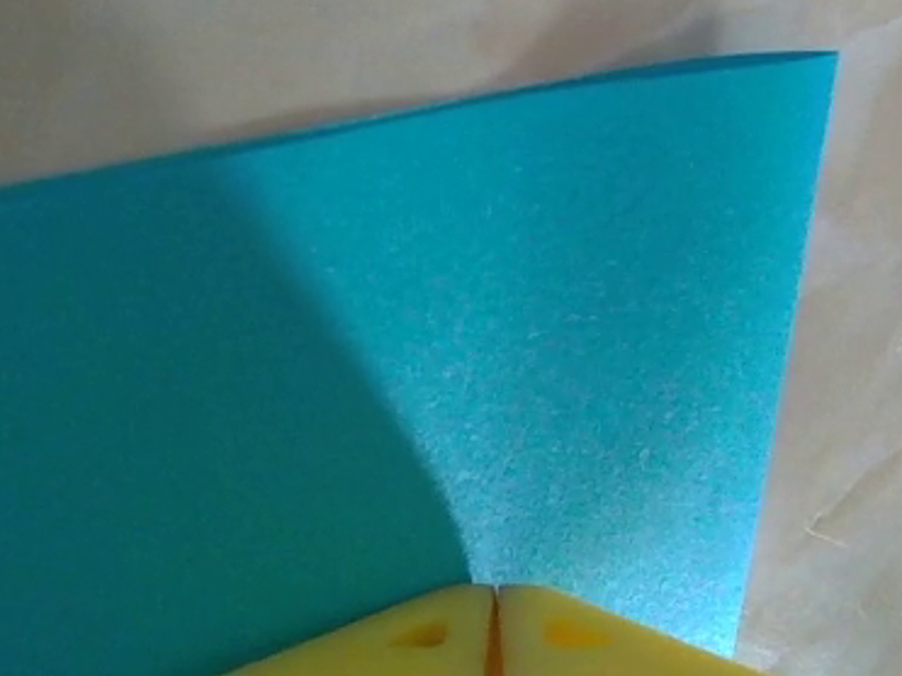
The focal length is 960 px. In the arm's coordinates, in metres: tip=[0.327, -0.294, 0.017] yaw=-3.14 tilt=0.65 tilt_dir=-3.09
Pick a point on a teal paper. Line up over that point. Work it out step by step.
Teal paper: at (91, 438)
Going straight down, the gripper lands at: (489, 626)
Error right in the picture ≈ -0.032 m
Error up in the picture ≈ 0.034 m
Picture right, in the arm's axes = (cos(yaw), sin(yaw)) = (cos(-3.14), sin(-3.14)) = (-1.000, -0.002)
Picture up, in the arm's axes = (-sin(yaw), cos(yaw)) = (0.002, -1.000)
Move = error right × picture right + error up × picture up = -0.032 × (-1.000, -0.002) + 0.034 × (0.002, -1.000) = (0.032, -0.034) m
Target = tip + move = (0.327, -0.294) + (0.032, -0.034) = (0.359, -0.328) m
Distance to move = √(0.032² + (-0.034)²) = 0.047 m
Already lined up (within 0.02 m)? 0.047 ≥ 0.02, so no
